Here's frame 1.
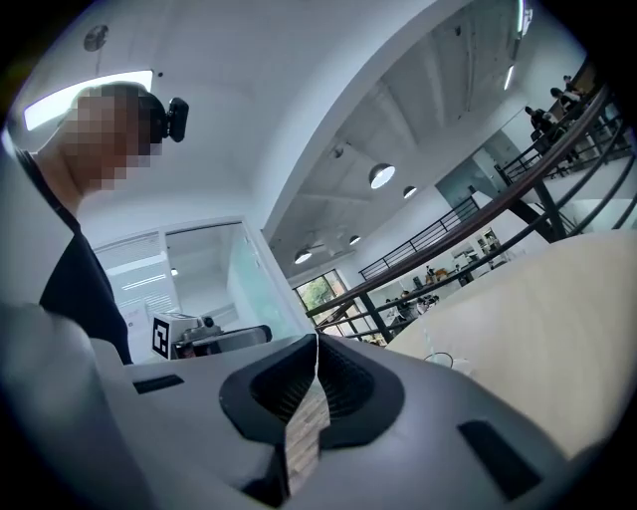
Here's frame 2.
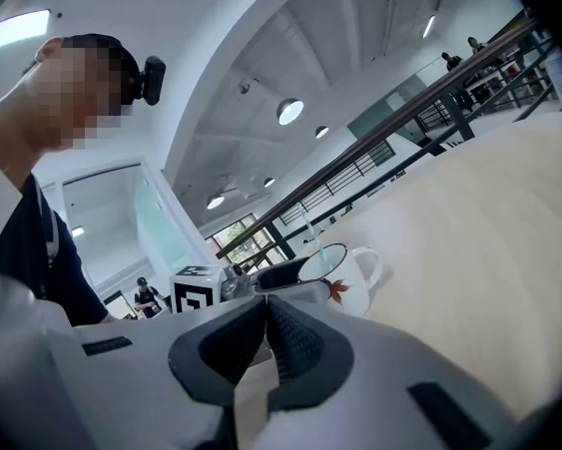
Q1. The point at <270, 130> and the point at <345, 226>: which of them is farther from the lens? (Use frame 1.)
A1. The point at <345, 226>.

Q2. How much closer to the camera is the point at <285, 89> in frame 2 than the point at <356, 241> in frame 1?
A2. 3.22 m.

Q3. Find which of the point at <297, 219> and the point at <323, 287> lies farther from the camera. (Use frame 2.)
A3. The point at <297, 219>.

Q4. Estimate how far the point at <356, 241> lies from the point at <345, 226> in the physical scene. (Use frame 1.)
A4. 0.84 m.

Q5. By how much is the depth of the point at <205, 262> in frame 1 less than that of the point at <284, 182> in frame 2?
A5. 5.29 m.

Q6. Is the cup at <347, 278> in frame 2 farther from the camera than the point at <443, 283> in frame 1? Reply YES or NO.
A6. NO.

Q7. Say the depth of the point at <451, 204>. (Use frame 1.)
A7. 4.54 m.

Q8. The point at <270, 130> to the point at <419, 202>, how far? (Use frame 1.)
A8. 6.00 m.

